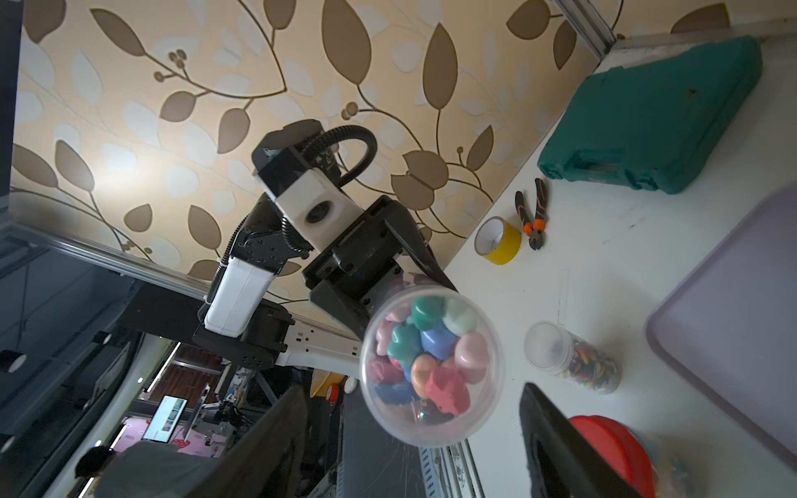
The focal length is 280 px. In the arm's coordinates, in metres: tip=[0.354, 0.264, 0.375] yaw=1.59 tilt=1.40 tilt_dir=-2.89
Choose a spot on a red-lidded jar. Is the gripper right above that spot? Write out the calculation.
Red-lidded jar: at (637, 457)
Where the gripper would land: below the image
Error right in the image ≈ -0.029 m
Error up in the image ≈ 0.022 m
Image right, in the arm's axes = (cos(yaw), sin(yaw)) = (cos(1.59), sin(1.59)) = (-0.019, 1.000)
Image up, in the arm's axes = (-sin(yaw), cos(yaw)) = (-1.000, -0.019)
Move = error right × image right + error up × image up = -0.029 × (-0.019, 1.000) + 0.022 × (-1.000, -0.019) = (-0.021, -0.029) m
Goal = tip + move = (0.354, 0.264) + (-0.021, -0.029) = (0.333, 0.235) m
Length of the move = √((-0.021)² + (-0.029)²) = 0.036 m
Lined up (within 0.02 m)? 0.036 ≥ 0.02, so no
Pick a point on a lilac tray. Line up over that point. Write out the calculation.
Lilac tray: at (720, 330)
Where the gripper would land: below the image
Error right in the image ≈ 0.065 m
Error up in the image ≈ 0.124 m
Image right, in the arm's axes = (cos(yaw), sin(yaw)) = (cos(1.59), sin(1.59)) = (-0.019, 1.000)
Image up, in the arm's axes = (-sin(yaw), cos(yaw)) = (-1.000, -0.019)
Move = error right × image right + error up × image up = 0.065 × (-0.019, 1.000) + 0.124 × (-1.000, -0.019) = (-0.125, 0.063) m
Goal = tip + move = (0.354, 0.264) + (-0.125, 0.063) = (0.229, 0.327) m
Length of the move = √((-0.125)² + 0.063²) = 0.140 m
Already lined up (within 0.02 m)? 0.140 ≥ 0.02, so no
